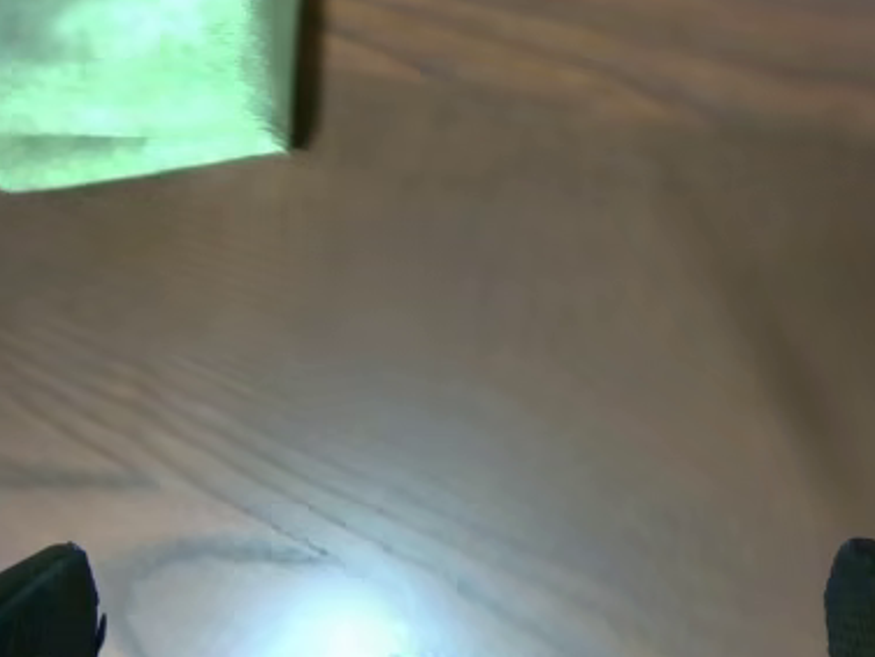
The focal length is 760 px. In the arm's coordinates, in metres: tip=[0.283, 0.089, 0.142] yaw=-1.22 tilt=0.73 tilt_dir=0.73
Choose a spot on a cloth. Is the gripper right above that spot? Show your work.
Cloth: pixel (110, 49)
Spot straight below the gripper: (603, 545)
Offset right in the image ≈ -0.173 m
Offset up in the image ≈ 0.180 m
Image right, in the arm's axes = (cos(yaw), sin(yaw)) = (cos(-1.22), sin(-1.22)) = (0.344, -0.939)
Image up, in the arm's axes = (-sin(yaw), cos(yaw)) = (0.939, 0.344)
Move = offset right × image right + offset up × image up = -0.173 × (0.344, -0.939) + 0.180 × (0.939, 0.344) = (0.110, 0.224) m
Target = tip + move = (0.283, 0.089) + (0.110, 0.224) = (0.393, 0.313) m
Length of the move = √(0.110² + 0.224²) = 0.250 m
Lined up (within 0.02 m)? 0.250 ≥ 0.02, so no
